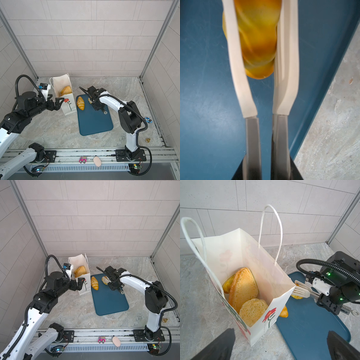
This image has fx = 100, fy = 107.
Input: Determine the axial distance between the fingertips and the large wedge-shaped loaf at column 243, row 289. I need it in mm. Digits only.
Output: 214
Input: The large wedge-shaped loaf at column 243, row 289 - right of the hand or not?
Output: no
